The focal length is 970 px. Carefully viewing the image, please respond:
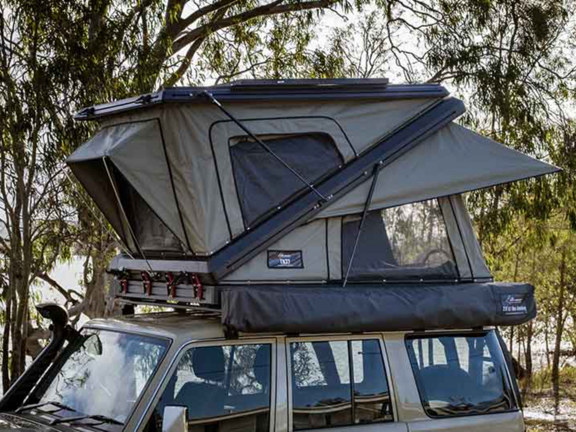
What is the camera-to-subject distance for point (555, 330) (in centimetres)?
1989

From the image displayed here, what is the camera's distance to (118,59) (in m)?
11.3

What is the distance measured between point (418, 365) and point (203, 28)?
8.19 metres

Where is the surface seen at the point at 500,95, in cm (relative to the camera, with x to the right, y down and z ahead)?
(305, -173, 1392)

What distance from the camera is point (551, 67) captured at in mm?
15233

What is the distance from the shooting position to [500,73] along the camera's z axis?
14.0 meters

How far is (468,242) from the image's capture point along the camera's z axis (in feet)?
23.9

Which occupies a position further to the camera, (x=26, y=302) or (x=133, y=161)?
(x=26, y=302)

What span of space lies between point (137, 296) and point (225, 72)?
735 centimetres

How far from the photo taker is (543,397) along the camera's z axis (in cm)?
1881

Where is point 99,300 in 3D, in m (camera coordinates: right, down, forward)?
(-2.45, 1.10, 12.64)

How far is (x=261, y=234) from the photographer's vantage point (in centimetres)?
637

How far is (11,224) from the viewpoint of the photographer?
10.8 m

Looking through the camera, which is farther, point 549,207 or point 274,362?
point 549,207

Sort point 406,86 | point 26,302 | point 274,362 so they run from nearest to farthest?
point 274,362 < point 406,86 < point 26,302

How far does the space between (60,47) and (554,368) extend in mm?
13178

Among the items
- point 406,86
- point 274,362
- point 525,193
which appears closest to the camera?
point 274,362

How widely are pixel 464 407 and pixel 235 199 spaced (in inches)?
83.7

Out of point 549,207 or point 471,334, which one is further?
point 549,207

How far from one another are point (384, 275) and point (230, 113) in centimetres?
159

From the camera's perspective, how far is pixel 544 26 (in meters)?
14.8

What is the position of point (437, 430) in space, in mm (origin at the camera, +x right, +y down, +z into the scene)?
(991, 1421, 6426)

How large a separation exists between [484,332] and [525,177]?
128 cm
